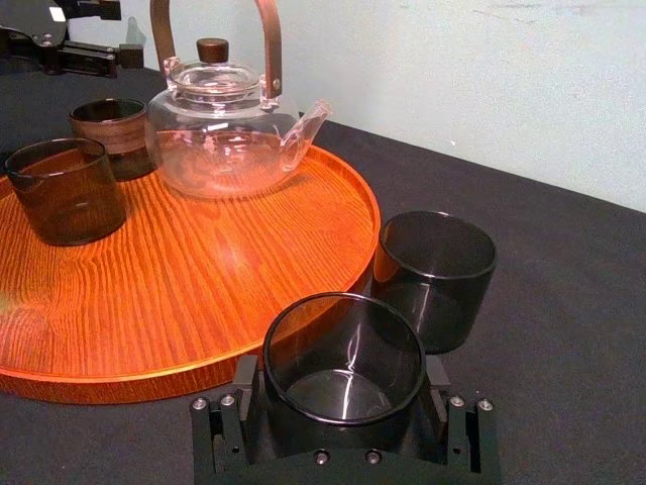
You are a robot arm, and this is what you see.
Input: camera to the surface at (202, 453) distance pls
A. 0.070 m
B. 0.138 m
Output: B. 0.138 m
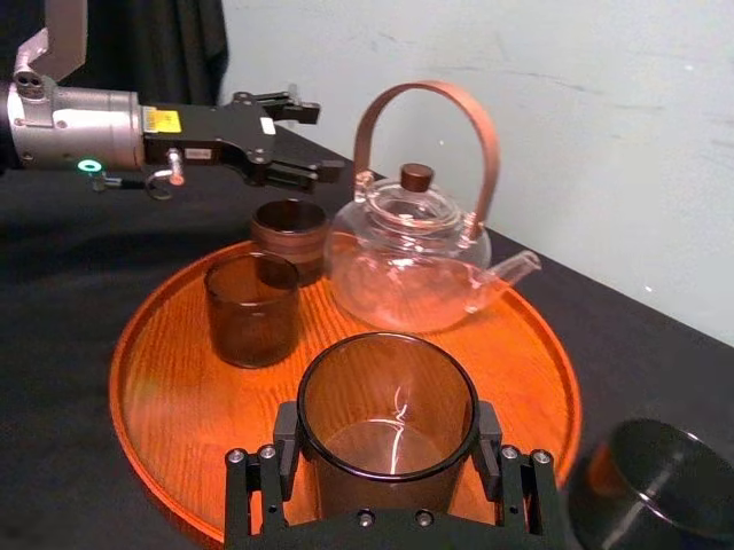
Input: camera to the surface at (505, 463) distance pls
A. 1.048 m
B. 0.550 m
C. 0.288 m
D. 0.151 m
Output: D. 0.151 m
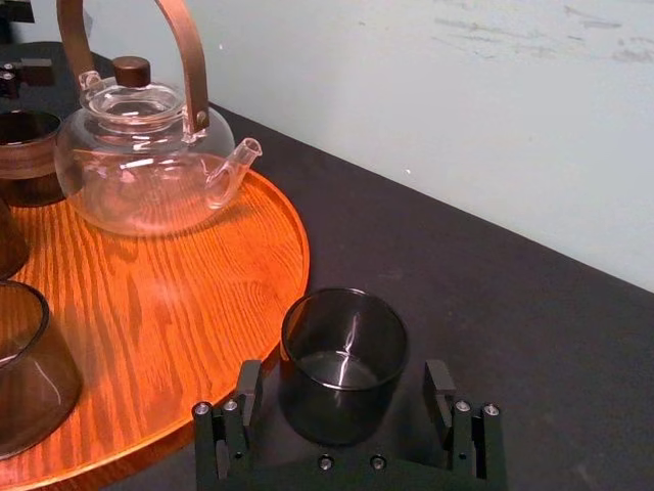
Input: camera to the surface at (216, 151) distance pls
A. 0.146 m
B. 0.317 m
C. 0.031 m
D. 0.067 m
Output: B. 0.317 m
